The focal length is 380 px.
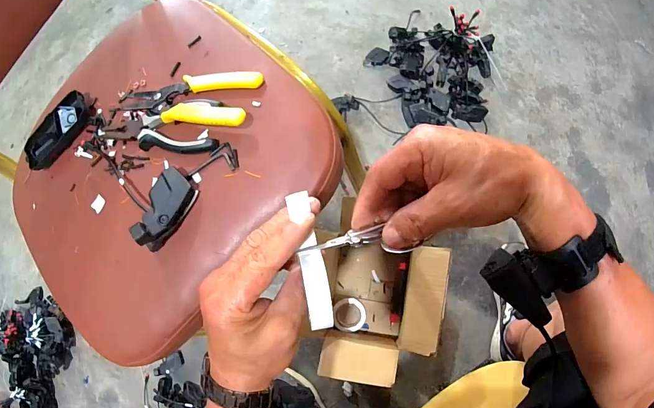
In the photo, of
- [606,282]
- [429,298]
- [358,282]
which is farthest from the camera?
[358,282]

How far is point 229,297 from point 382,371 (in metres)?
0.48

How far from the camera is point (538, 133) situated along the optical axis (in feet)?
2.58

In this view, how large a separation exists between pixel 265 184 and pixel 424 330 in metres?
0.42

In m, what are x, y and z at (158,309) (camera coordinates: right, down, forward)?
(-0.175, 0.104, 0.357)

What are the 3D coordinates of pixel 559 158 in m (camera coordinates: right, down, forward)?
(0.537, -0.128, 0.771)

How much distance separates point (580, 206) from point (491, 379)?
379 mm

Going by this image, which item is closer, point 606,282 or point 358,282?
point 606,282

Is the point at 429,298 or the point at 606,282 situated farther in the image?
the point at 429,298

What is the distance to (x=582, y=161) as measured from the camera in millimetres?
763

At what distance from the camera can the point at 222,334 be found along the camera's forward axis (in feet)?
0.78

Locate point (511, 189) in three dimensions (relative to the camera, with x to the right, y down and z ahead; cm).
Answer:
(12.0, -1.3, 23.0)

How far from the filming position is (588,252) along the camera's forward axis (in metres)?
0.23

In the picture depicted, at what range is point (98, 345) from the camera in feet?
1.19

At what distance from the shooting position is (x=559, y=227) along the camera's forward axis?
9.13 inches

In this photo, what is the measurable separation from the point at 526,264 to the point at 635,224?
29.82 inches

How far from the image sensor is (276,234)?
0.25m

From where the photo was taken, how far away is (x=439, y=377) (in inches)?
29.18

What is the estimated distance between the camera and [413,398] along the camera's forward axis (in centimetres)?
73.1

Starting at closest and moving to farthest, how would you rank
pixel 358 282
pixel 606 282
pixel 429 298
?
pixel 606 282 < pixel 429 298 < pixel 358 282

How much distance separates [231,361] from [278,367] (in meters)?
0.03

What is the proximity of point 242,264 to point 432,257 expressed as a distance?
1.536 feet

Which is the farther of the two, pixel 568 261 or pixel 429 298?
pixel 429 298
